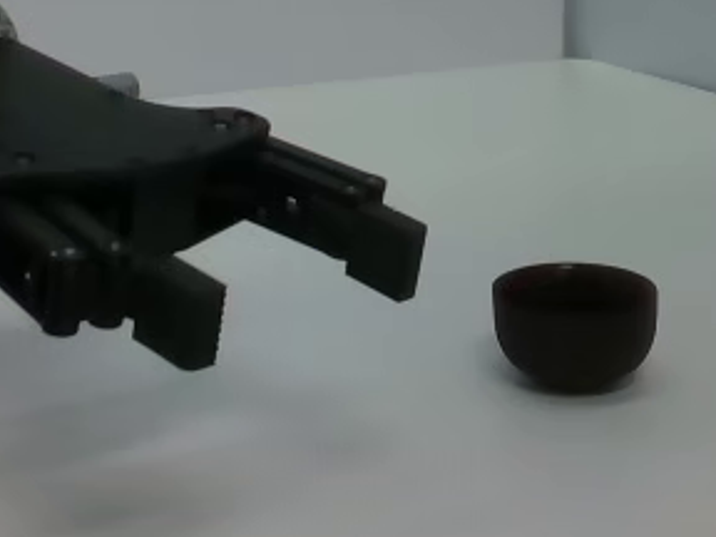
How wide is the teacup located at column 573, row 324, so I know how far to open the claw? I'd put it at 4.8 cm.
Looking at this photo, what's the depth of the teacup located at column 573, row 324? Around 44.6 cm.
